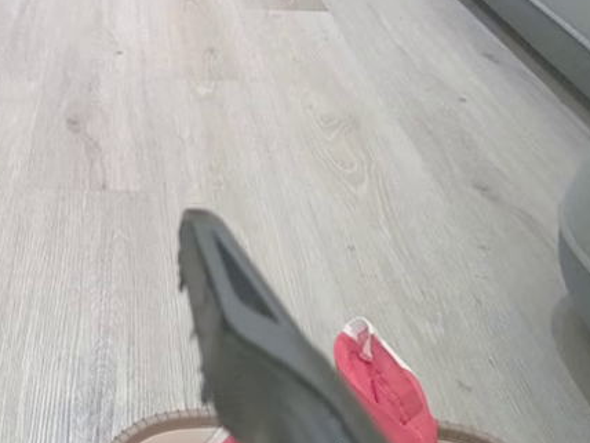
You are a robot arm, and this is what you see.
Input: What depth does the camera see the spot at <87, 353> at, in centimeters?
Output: 66.8
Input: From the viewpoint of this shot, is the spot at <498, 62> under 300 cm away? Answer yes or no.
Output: yes
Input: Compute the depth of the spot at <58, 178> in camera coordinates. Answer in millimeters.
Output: 867
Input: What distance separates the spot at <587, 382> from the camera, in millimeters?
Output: 798
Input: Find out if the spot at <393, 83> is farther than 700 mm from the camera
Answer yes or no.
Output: yes
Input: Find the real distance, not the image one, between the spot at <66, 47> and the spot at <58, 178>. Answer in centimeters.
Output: 39.2
